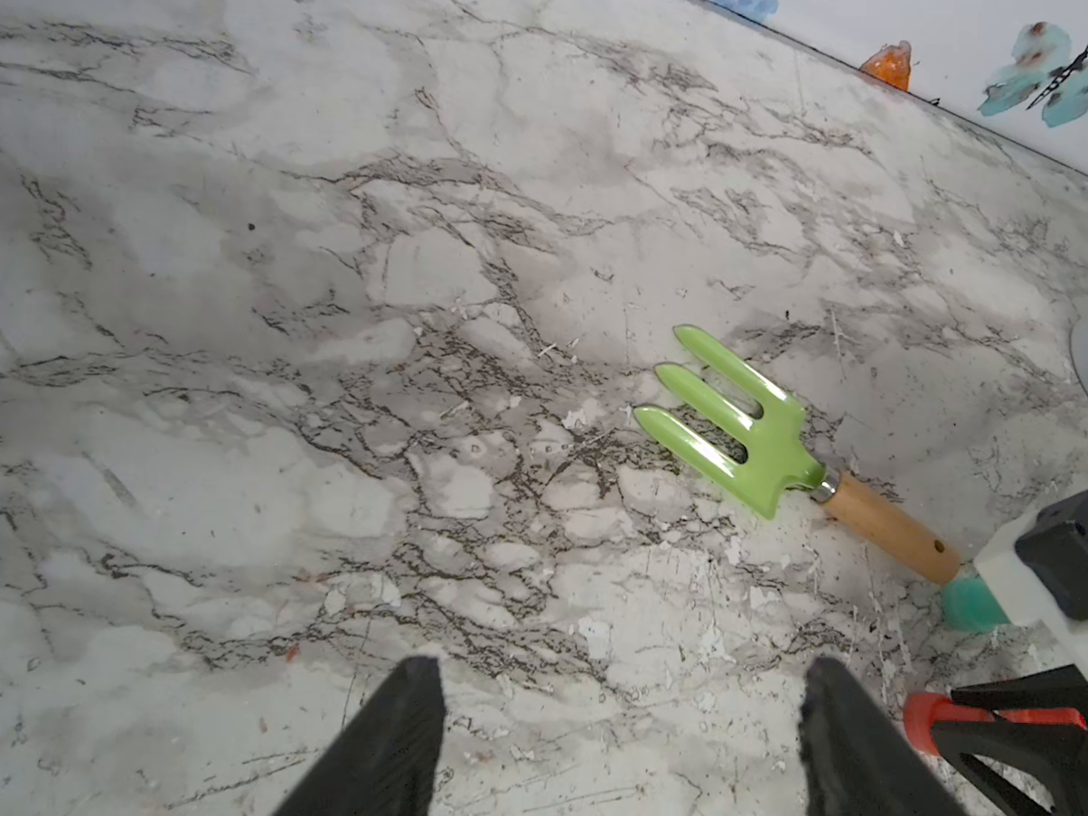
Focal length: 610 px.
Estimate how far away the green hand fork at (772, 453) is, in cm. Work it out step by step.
True size ≈ 18.9 cm
Endpoints: (656, 367), (946, 583)
Size in pixels = sqrt((946 - 656)^2 + (583 - 367)^2) = 362 px
Distance = focal length * true size / size in pixels = 610 * 18.9 / 362 = 31.8 cm
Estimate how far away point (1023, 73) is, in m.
0.547
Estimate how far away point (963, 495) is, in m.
0.384
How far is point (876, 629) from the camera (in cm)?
32.3
